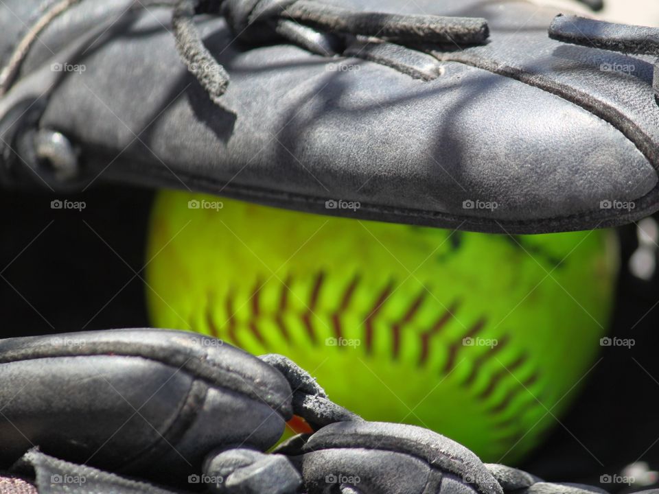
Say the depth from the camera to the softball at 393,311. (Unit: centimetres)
23.6 centimetres
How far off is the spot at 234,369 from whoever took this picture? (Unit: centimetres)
19.9 centimetres
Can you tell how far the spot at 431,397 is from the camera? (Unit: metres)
0.238 metres
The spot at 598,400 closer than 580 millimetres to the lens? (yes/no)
yes
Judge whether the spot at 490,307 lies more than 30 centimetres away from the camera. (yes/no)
no
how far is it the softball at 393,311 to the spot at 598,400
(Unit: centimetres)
6.3 centimetres
